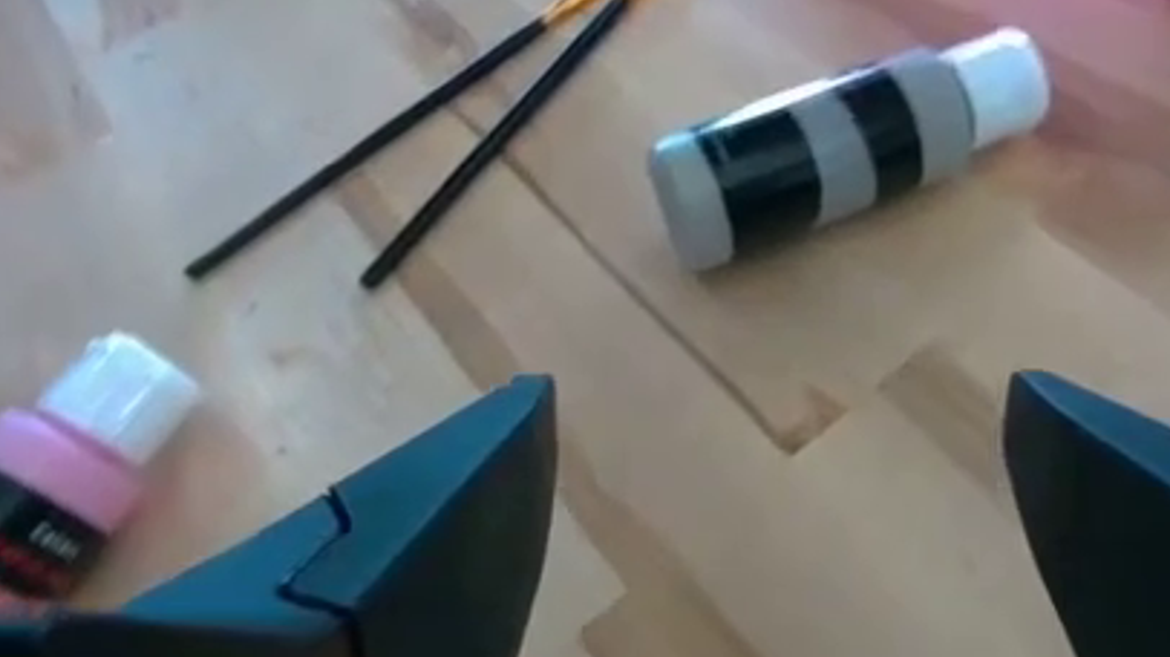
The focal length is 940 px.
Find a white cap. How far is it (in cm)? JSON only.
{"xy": [122, 396], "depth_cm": 20.6}
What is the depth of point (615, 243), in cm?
24.8
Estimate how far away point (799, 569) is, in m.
0.188
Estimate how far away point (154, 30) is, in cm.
33.9
